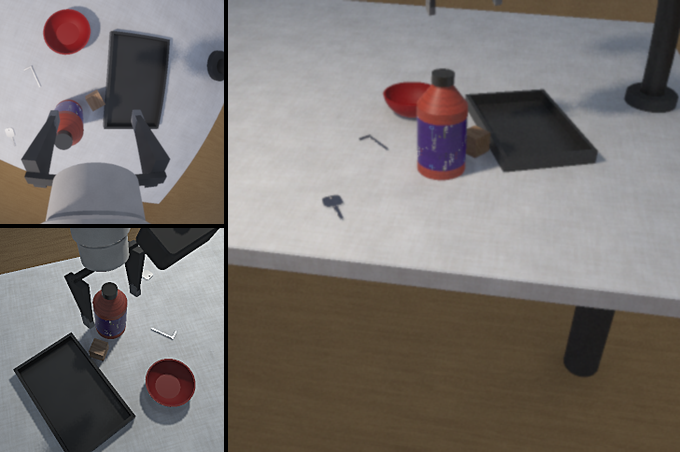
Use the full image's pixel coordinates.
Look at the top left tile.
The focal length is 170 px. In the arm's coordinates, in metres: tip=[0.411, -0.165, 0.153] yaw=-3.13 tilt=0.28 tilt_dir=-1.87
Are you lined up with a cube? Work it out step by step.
Cube: pixel (94, 100)
Going straight down, the gripper lands at: (87, 85)
Error right in the picture ≈ 0.015 m
Error up in the picture ≈ -0.028 m
Picture right, in the arm's axes = (cos(yaw), sin(yaw)) = (cos(-3.13), sin(-3.13)) = (-1.000, -0.012)
Picture up, in the arm's axes = (-sin(yaw), cos(yaw)) = (0.012, -1.000)
Move = error right * picture right + error up * picture up = 0.015 * (-1.000, -0.012) + (-0.028) * (0.012, -1.000) = (-0.015, 0.028) m
New position = tip + move = (0.411, -0.165) + (-0.015, 0.028) = (0.396, -0.137) m
Length of the move = sqrt((-0.015)^2 + 0.028^2) = 0.032 m
Lined up (within 0.02 m)? 0.032 >= 0.02, so no
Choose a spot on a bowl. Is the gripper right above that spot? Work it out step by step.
Bowl: pixel (66, 31)
Going straight down, the gripper lands at: (87, 85)
Error right in the picture ≈ -0.045 m
Error up in the picture ≈ 0.122 m
Picture right, in the arm's axes = (cos(yaw), sin(yaw)) = (cos(-3.13), sin(-3.13)) = (-1.000, -0.012)
Picture up, in the arm's axes = (-sin(yaw), cos(yaw)) = (0.012, -1.000)
Move = error right * picture right + error up * picture up = -0.045 * (-1.000, -0.012) + 0.122 * (0.012, -1.000) = (0.046, -0.121) m
New position = tip + move = (0.411, -0.165) + (0.046, -0.121) = (0.457, -0.286) m
Length of the move = sqrt(0.046^2 + (-0.121)^2) = 0.129 m
Lined up (within 0.02 m)? 0.129 >= 0.02, so no
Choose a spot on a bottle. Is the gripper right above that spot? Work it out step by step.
Bottle: pixel (69, 124)
Going straight down, the gripper lands at: (87, 85)
Error right in the picture ≈ -0.036 m
Error up in the picture ≈ -0.046 m
Picture right, in the arm's axes = (cos(yaw), sin(yaw)) = (cos(-3.13), sin(-3.13)) = (-1.000, -0.012)
Picture up, in the arm's axes = (-sin(yaw), cos(yaw)) = (0.012, -1.000)
Move = error right * picture right + error up * picture up = -0.036 * (-1.000, -0.012) + (-0.046) * (0.012, -1.000) = (0.035, 0.046) m
New position = tip + move = (0.411, -0.165) + (0.035, 0.046) = (0.446, -0.119) m
Length of the move = sqrt(0.035^2 + 0.046^2) = 0.058 m
Lined up (within 0.02 m)? 0.058 >= 0.02, so no
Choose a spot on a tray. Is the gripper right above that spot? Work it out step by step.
Tray: pixel (134, 79)
Going straight down, the gripper lands at: (87, 85)
Error right in the picture ≈ 0.111 m
Error up in the picture ≈ 0.015 m
Picture right, in the arm's axes = (cos(yaw), sin(yaw)) = (cos(-3.13), sin(-3.13)) = (-1.000, -0.012)
Picture up, in the arm's axes = (-sin(yaw), cos(yaw)) = (0.012, -1.000)
Move = error right * picture right + error up * picture up = 0.111 * (-1.000, -0.012) + 0.015 * (0.012, -1.000) = (-0.111, -0.016) m
New position = tip + move = (0.411, -0.165) + (-0.111, -0.016) = (0.300, -0.181) m
Length of the move = sqrt((-0.111)^2 + (-0.016)^2) = 0.112 m
Lined up (within 0.02 m)? 0.112 >= 0.02, so no
